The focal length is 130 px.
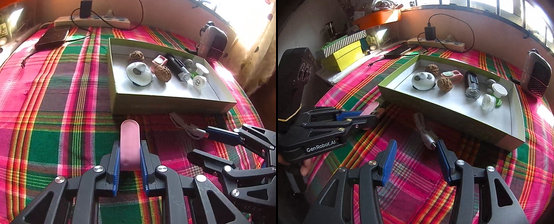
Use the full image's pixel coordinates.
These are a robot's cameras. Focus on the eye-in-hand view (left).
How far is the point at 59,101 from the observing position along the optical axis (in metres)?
0.137

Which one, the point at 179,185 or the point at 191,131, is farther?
the point at 191,131

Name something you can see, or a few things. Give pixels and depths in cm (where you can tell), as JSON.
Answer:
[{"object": "flat pink rounded stick", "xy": [130, 143], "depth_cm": 10.8}, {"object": "pink mesh speaker", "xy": [214, 42]}, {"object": "black torch", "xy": [177, 67], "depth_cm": 22.6}, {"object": "white panda-like gadget", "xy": [139, 74], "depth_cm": 17.7}, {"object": "power strip", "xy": [92, 22], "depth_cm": 30.5}, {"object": "dark power bank", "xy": [53, 38], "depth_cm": 20.2}]

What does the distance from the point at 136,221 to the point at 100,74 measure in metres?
0.194

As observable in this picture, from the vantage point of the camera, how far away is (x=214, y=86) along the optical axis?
25.3 centimetres

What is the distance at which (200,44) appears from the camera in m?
0.339

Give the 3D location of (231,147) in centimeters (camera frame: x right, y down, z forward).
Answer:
(16.9, 6.3, 17.4)

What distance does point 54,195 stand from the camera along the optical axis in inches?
1.83

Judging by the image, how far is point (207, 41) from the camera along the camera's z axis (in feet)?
1.026

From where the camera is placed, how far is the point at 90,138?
4.84 inches

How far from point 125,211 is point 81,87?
0.158 m

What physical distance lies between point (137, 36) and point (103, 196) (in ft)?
1.243

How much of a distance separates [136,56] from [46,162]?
0.635ft

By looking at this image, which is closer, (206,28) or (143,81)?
(143,81)

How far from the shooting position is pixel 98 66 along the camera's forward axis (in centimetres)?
19.4

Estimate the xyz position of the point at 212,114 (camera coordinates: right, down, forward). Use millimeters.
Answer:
(138, 5, 203)

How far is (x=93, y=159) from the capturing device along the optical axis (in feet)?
0.366

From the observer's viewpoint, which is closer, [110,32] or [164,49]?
[164,49]
